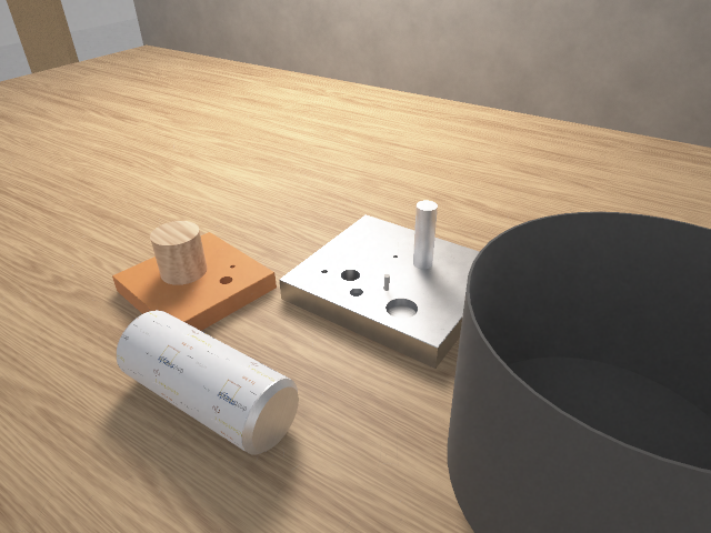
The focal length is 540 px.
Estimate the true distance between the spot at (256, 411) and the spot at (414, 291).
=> Approx. 188 millimetres
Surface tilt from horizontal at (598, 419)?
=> Approx. 0 degrees
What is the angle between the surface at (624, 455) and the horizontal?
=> Approx. 90 degrees
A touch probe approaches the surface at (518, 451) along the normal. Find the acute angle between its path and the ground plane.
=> Approx. 0 degrees
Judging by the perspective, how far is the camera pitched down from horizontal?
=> Approx. 35 degrees
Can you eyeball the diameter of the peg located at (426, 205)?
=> Approx. 18 millimetres
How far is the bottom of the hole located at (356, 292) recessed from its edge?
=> Approx. 6 millimetres
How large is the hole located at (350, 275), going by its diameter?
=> Approx. 18 millimetres
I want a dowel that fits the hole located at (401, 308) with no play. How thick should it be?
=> Approx. 27 millimetres
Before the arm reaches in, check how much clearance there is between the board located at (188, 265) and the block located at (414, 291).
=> Approx. 15 millimetres
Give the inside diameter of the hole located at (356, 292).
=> Approx. 12 millimetres
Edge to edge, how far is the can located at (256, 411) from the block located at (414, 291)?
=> Approx. 95 millimetres
